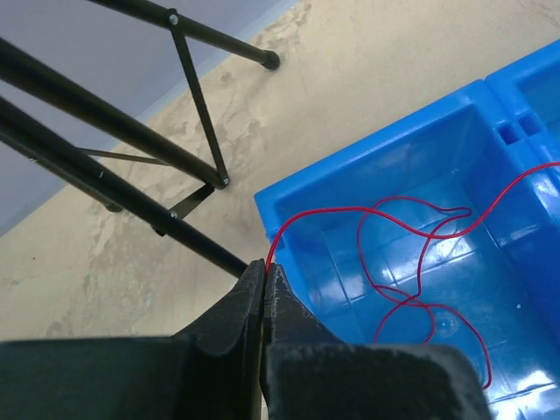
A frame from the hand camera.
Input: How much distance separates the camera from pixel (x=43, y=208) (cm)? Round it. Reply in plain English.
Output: In this image, the depth of pixel (x=43, y=208) is roughly 47 centimetres.
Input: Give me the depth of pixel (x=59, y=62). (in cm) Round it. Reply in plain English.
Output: In this image, the depth of pixel (x=59, y=62) is roughly 36 centimetres.
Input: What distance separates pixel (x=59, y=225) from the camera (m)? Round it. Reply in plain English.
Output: The range from the camera to pixel (x=59, y=225) is 0.45 metres.
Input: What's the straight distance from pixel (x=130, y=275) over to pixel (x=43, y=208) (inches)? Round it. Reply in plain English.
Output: The vector from pixel (x=130, y=275) to pixel (x=43, y=208) has a length of 8 inches.
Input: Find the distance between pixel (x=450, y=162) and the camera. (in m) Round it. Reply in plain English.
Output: Seen from the camera, pixel (x=450, y=162) lies at a depth of 0.26 metres.
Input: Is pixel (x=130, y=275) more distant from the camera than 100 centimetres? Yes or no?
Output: no
